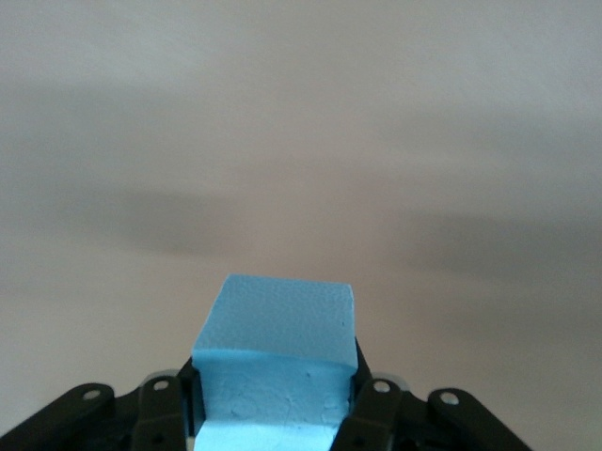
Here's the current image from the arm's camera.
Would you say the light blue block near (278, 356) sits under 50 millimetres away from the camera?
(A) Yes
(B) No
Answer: (B)
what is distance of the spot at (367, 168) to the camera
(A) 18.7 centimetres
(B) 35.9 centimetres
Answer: (B)
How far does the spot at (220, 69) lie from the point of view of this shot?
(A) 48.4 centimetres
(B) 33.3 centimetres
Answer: (B)
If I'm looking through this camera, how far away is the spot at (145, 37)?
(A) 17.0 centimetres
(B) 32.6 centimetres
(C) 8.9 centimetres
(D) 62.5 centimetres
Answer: (B)
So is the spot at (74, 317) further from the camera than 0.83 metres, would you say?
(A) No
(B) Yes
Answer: (A)
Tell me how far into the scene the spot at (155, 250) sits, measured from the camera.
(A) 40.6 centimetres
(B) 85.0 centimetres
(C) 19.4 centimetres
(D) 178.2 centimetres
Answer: (A)
